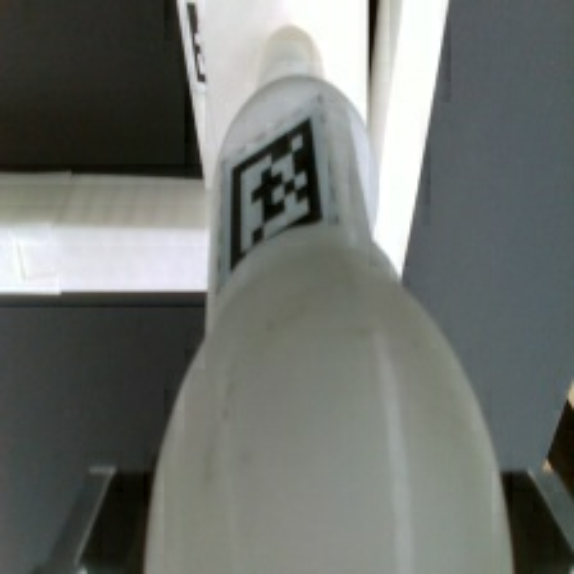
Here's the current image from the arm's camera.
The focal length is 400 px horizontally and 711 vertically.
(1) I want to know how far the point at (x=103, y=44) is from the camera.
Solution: Roughly 0.189 meters
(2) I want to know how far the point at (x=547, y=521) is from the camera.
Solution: Roughly 0.082 meters
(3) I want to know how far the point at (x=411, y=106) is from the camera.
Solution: Roughly 0.184 meters
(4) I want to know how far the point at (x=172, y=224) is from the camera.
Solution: Roughly 0.192 meters
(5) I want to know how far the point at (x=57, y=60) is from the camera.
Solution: Roughly 0.189 meters
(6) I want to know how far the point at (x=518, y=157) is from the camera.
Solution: Roughly 0.237 meters
